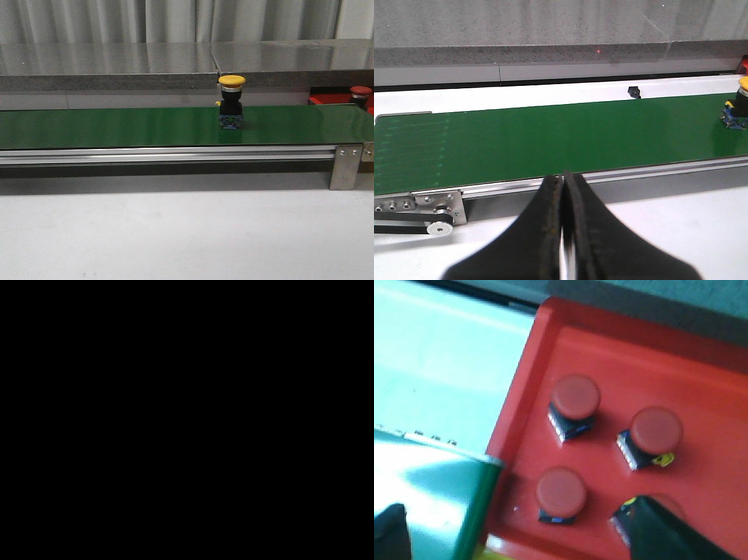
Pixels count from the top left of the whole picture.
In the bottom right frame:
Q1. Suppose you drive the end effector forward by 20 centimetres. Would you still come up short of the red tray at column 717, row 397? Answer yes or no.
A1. Yes

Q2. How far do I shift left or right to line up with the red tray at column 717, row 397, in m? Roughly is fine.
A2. 0.18 metres to the right, approximately.

